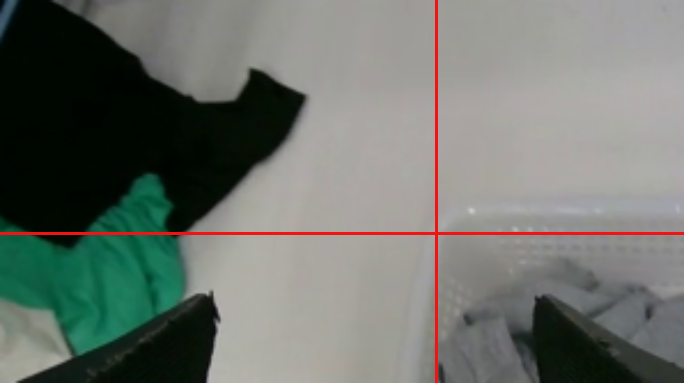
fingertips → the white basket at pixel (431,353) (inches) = 11.3
